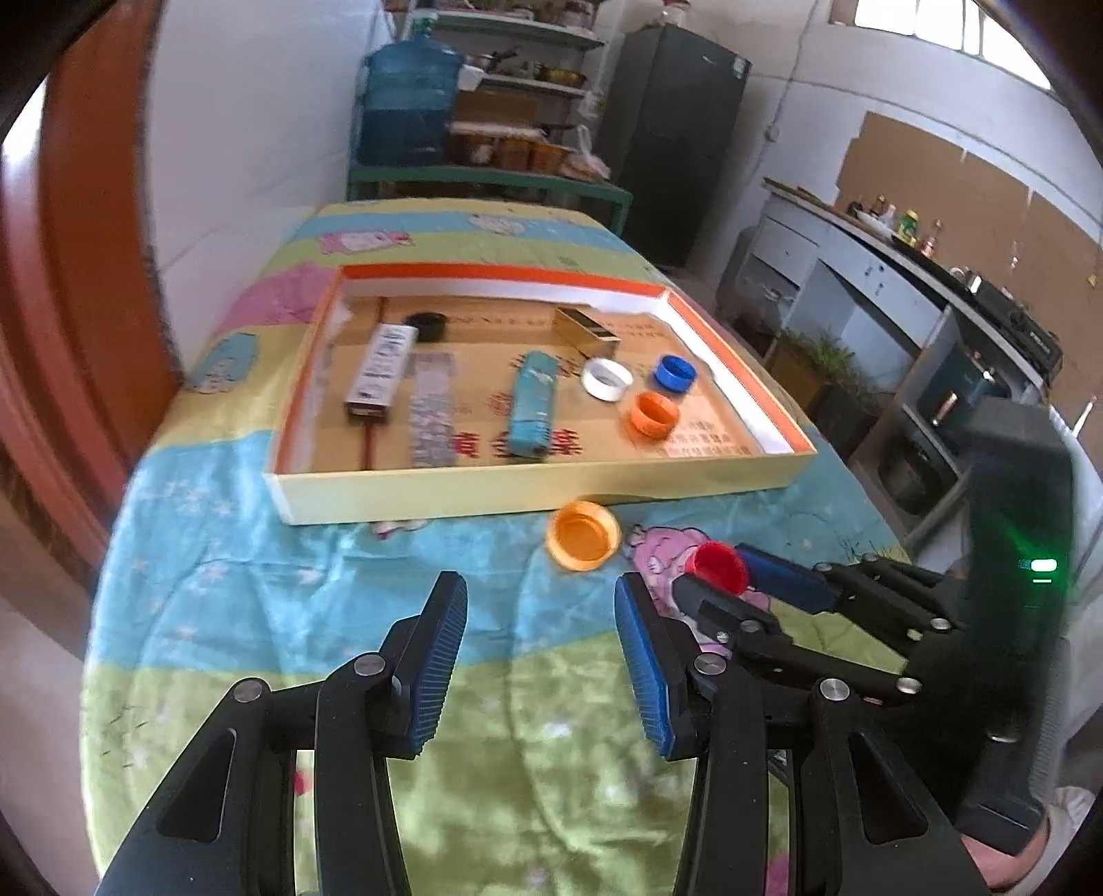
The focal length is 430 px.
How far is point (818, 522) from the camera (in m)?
0.237
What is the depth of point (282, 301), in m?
0.292
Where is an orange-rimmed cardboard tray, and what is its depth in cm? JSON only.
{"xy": [311, 449], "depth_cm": 19.3}
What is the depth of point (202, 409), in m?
0.196
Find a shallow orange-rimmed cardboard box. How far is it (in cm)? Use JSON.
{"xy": [342, 495], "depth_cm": 15.8}
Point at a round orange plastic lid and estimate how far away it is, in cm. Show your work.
Pixel: (584, 533)
Edges: (559, 509), (604, 561)
Apparent size = sqrt((604 - 559)^2 + (561 - 509)^2) = 69 px
True size: about 3.1 cm
Depth = focal length * true size / apparent size = 430 * 3.1 / 69 = 19.3 cm
